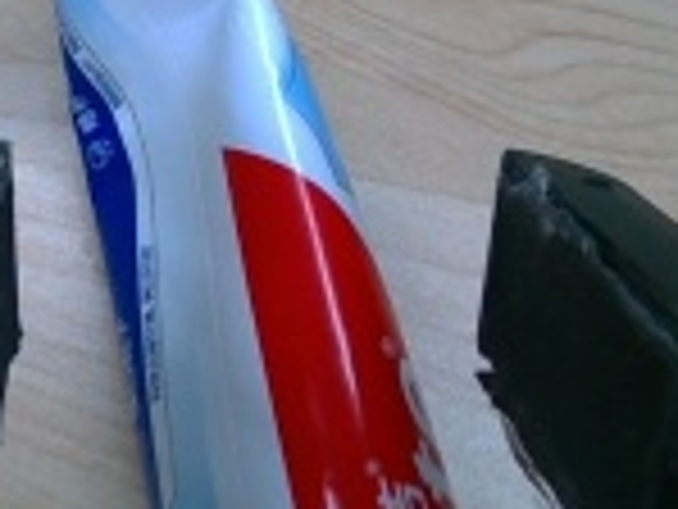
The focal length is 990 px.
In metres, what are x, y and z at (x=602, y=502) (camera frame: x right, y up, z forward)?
(0.021, -0.020, 0.088)

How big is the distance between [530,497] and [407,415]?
0.156ft

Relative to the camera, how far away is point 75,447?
0.147 metres

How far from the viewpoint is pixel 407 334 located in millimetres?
164

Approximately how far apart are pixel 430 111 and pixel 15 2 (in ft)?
0.262

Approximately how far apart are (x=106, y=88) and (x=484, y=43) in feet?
0.252

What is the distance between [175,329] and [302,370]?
0.023 m

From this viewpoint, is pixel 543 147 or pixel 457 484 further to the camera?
pixel 543 147

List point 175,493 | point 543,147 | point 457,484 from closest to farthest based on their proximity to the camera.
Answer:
point 175,493 < point 457,484 < point 543,147

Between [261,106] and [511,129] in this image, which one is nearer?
[261,106]

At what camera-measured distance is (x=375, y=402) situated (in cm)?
11.5

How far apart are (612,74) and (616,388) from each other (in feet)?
0.392

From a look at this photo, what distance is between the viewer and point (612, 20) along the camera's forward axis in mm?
199

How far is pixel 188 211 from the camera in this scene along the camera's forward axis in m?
0.134

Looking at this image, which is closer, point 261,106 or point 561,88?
point 261,106

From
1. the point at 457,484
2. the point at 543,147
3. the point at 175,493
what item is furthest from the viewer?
the point at 543,147

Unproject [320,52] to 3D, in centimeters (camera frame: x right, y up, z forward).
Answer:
(-0.4, 3.8, 18.4)

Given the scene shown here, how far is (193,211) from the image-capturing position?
0.133m

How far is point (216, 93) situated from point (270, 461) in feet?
0.163

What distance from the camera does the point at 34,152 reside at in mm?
166

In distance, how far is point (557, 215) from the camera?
94 mm

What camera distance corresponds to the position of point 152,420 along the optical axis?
0.425 feet

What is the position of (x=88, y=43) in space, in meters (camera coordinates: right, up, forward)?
(-0.038, 0.032, 0.146)
